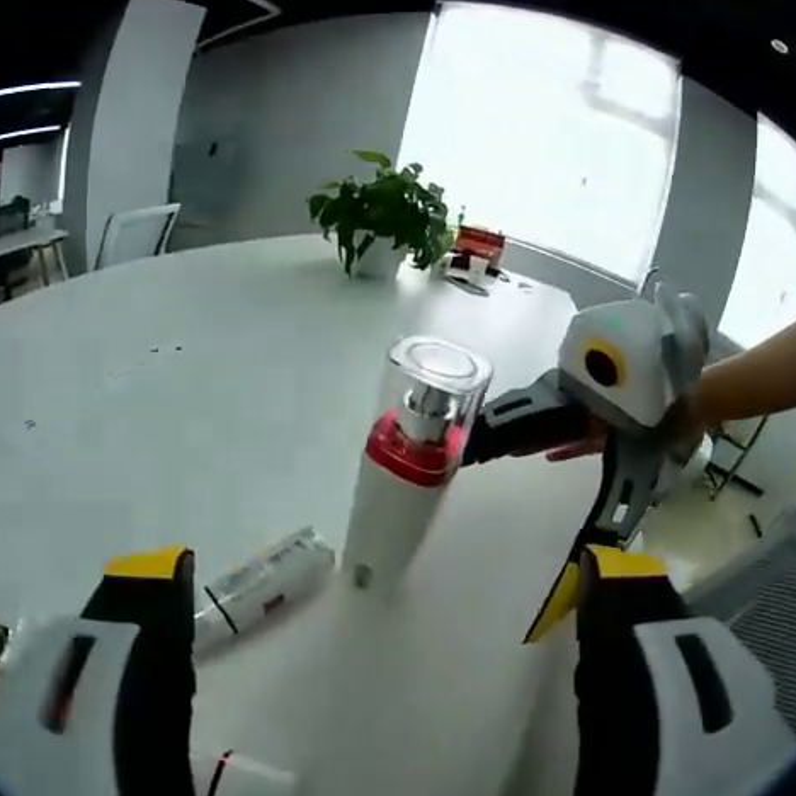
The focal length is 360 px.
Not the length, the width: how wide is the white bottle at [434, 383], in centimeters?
3.8 cm wide.

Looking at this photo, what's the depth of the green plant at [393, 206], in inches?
30.6 in from the camera.

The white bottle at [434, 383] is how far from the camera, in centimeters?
12.4 cm from the camera.

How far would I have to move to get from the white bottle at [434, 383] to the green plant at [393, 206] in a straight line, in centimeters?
roughly 78.7 cm

